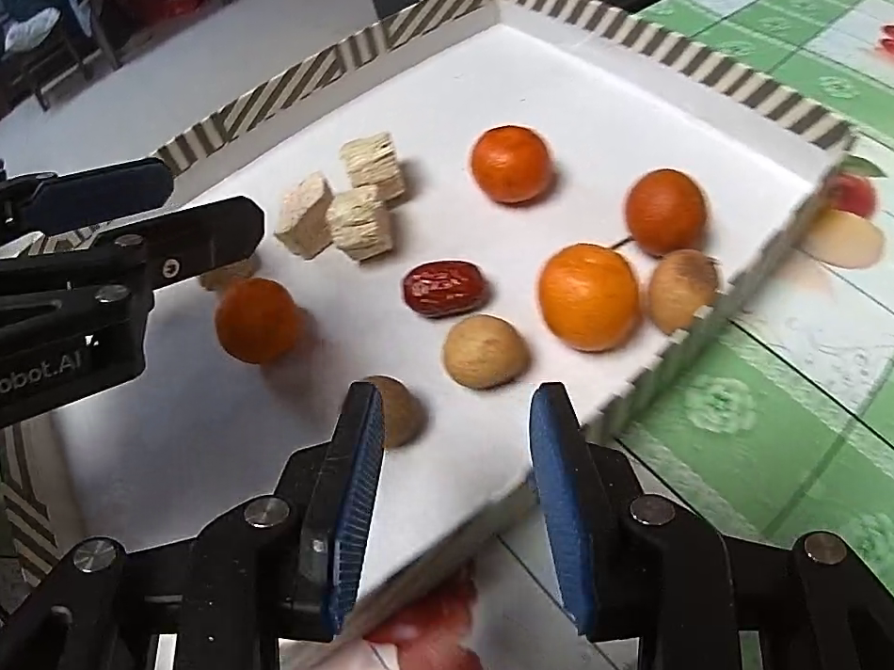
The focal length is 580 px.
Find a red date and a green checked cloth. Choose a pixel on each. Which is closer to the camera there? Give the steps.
Red date: at (445, 288), depth ~ 19.6 cm
Green checked cloth: at (867, 434), depth ~ 14.0 cm
Compare the depths: 14.0 < 19.6
Closer: green checked cloth
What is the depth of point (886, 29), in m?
0.29
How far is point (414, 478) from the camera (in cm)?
16.5
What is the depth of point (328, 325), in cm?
21.1
